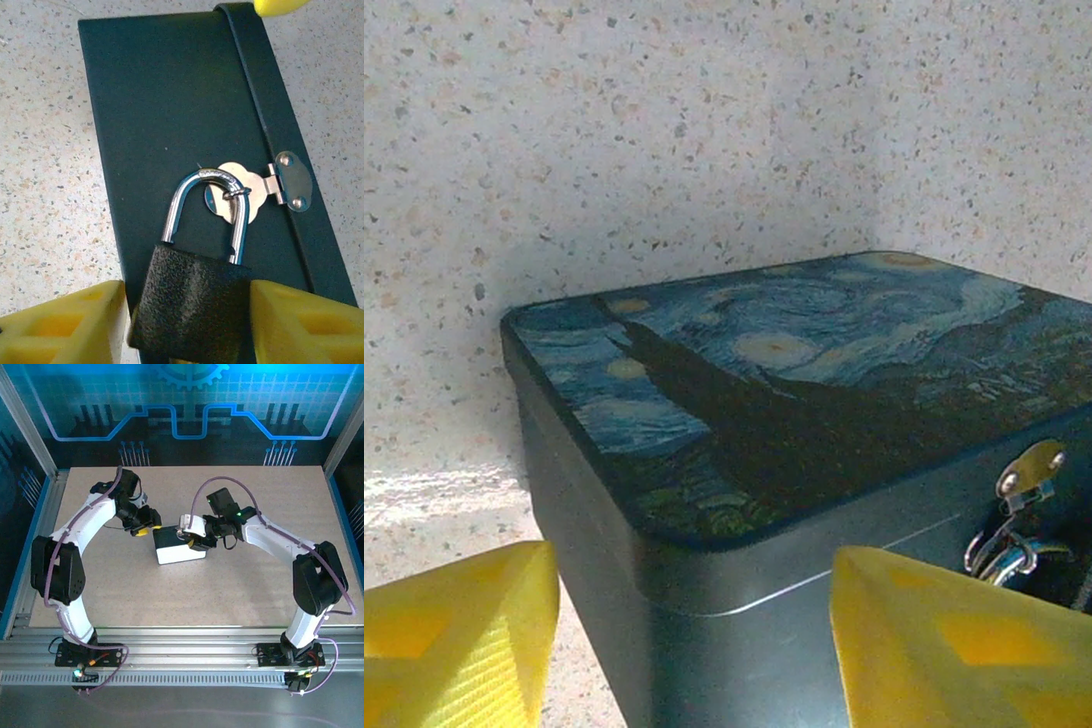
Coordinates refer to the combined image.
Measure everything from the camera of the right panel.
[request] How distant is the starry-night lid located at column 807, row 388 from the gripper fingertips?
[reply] About 2.4 inches
